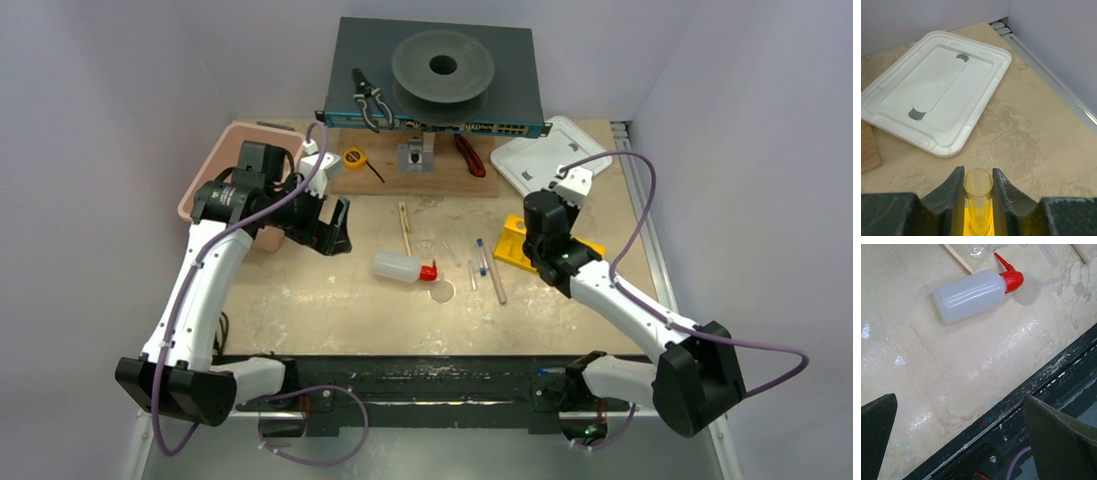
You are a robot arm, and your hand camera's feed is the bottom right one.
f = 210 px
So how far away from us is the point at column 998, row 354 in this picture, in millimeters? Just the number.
406
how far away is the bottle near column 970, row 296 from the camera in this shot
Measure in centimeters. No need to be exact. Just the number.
32
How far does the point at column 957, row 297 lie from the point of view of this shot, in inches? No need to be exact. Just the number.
12
